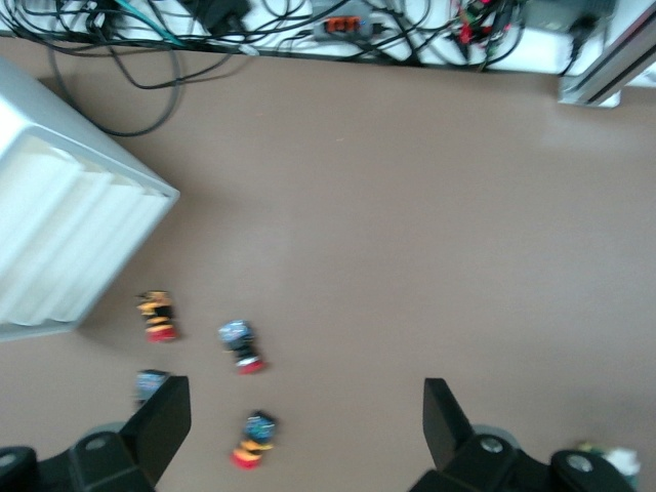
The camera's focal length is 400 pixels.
The distance between the camera and the red-capped button seen at <254, 439> comes out to fifty-seven centimetres.
The spot at <539, 118> lies at roughly fifty-nine centimetres from the camera.
From the viewpoint of this photo, the spot at <388, 132> is sixty-two centimetres away.
